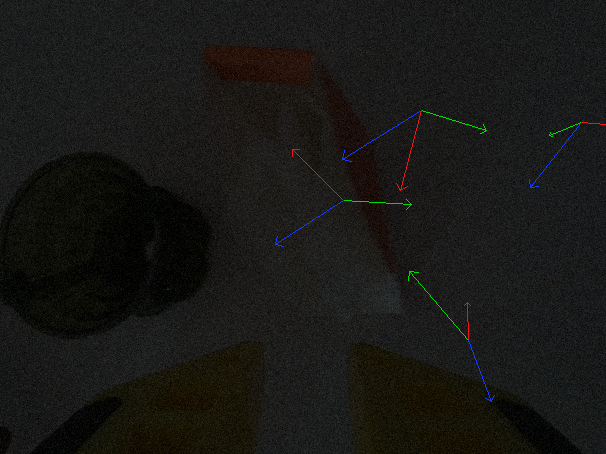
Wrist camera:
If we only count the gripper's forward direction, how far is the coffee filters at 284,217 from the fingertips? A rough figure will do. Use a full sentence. Along where the gripper points, the separation between its tips and the coffee filters at 284,217 is 88 millimetres.
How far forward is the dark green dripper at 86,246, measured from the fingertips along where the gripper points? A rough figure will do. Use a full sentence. Ignoring sideways offset, the dark green dripper at 86,246 is ahead of the fingertips along the tool axis by 151 millimetres.
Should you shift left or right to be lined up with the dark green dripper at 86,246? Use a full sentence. In the photo, the dark green dripper at 86,246 is found to the left of the gripper.
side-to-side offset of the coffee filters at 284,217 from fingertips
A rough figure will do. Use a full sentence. Centering the tool tip on the coffee filters at 284,217 calls for a sideways translation of 10 millimetres left.
